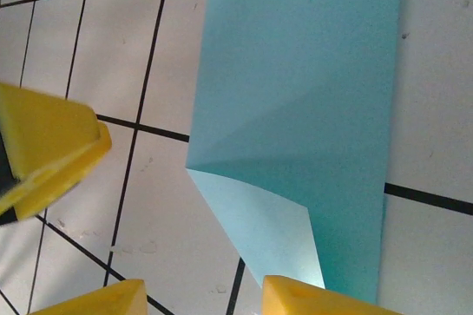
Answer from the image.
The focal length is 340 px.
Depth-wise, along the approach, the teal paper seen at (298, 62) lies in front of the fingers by 9.2 cm.
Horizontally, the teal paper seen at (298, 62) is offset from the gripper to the right.
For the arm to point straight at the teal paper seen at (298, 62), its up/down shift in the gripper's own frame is 4.7 cm up.
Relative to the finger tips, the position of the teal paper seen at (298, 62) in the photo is higher.
